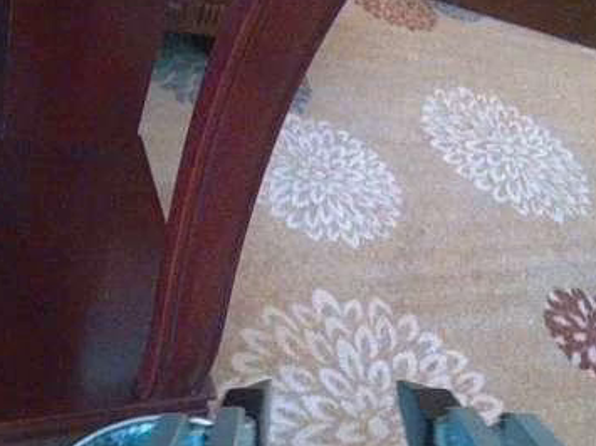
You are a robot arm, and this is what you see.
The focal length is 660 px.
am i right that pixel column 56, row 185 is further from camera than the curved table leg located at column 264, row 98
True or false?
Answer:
True.
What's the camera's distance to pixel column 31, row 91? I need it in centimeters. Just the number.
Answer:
83.5
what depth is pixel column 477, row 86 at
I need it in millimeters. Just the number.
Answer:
1693
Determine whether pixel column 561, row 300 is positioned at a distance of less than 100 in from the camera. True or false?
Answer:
True.
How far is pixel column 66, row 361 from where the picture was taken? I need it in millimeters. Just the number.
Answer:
694
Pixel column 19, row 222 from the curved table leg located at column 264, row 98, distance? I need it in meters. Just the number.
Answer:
0.425
